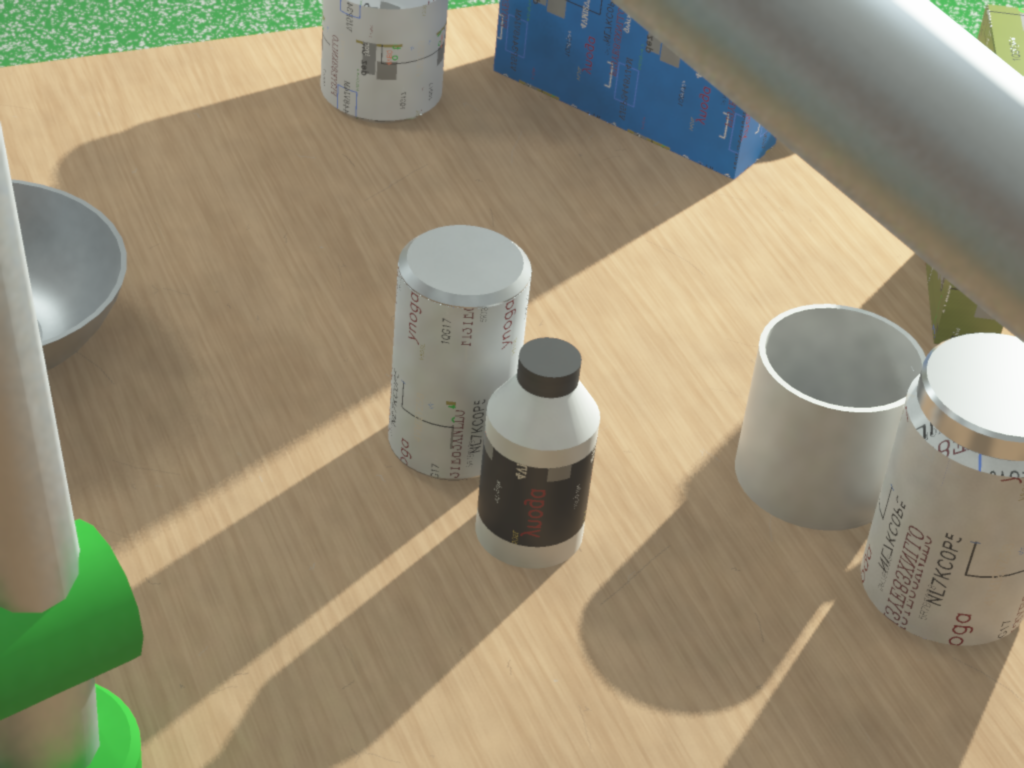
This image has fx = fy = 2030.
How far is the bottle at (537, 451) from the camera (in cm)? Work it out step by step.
True size ≈ 5.4 cm
Opposite edges: (483, 445), (593, 459)
Size in pixels = √((593 - 483)² + (459 - 445)²) = 111 px
Distance = focal length · true size / size in pixels = 2030 · 5.4 / 111 = 98.8 cm
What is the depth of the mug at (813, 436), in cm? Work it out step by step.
True size ≈ 11.8 cm
Opposite edges: (786, 521), (855, 308)
Size in pixels = √((855 - 786)² + (521 - 308)²) = 224 px
Distance = focal length · true size / size in pixels = 2030 · 11.8 / 224 = 106.9 cm
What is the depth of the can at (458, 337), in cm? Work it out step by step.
True size ≈ 13.3 cm
Opposite edges: (447, 479), (468, 226)
Size in pixels = √((468 - 447)² + (479 - 226)²) = 254 px
Distance = focal length · true size / size in pixels = 2030 · 13.3 / 254 = 106.3 cm
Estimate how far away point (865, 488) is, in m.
1.039
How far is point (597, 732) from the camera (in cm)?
93.7
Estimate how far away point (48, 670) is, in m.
0.791
